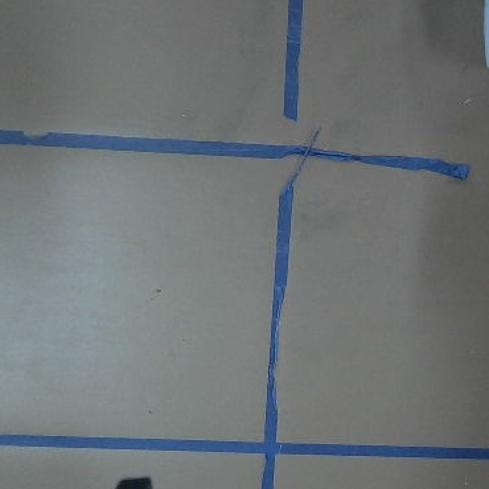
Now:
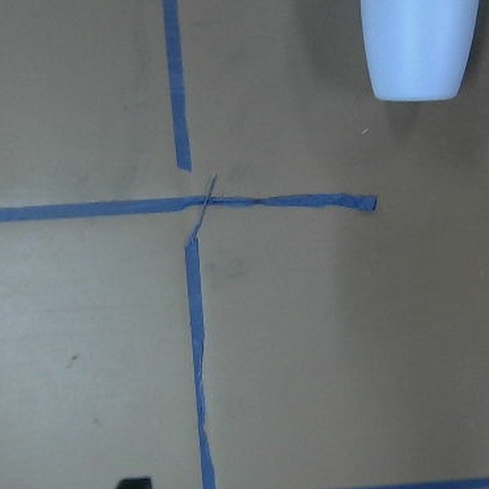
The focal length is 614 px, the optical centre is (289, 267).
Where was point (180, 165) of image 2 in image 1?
[286, 114]
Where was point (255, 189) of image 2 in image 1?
[355, 145]
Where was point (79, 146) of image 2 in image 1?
[192, 83]
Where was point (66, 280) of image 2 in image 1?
[161, 214]
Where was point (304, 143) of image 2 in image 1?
[408, 106]
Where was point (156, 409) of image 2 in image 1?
[230, 349]
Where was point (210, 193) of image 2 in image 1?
[312, 145]
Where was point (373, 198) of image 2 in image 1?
[466, 167]
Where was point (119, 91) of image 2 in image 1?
[238, 34]
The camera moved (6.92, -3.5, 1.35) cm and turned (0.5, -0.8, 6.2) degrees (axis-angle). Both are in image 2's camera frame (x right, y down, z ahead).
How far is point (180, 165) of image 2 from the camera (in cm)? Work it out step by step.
In image 1: (286, 114)
Lens distortion: small
Without the rotation = (286, 114) rotated by (-0.5, 0.8, -6.2) degrees = (278, 120)
Parallax in x = 278 - 180 = 98 px
Pixels from centre = 278 - 289 = -11 px
Depth = (focal length × move right - pixels from centre × move ahead) / parallax = (614 × 6.92 - (-11) × 1.35) / 98 = (4248.88 - (-14.85)) / 98 = 4263.73 / 98 = 43.5 cm
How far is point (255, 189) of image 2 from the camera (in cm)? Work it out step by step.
In image 1: (355, 145)
Lens distortion: small
Without the rotation = (355, 145) rotated by (-0.5, 0.8, -6.2) degrees = (350, 144)
Parallax in x = 350 - 255 = 95 px
Pixels from centre = 350 - 289 = 61 px
Depth = (focal length × move right - pixels from centre × move ahead) / parallax = (614 × 6.92 - 61 × 1.35) / 95 = (4248.88 - 82.35) / 95 = 4166.53 / 95 = 43.9 cm
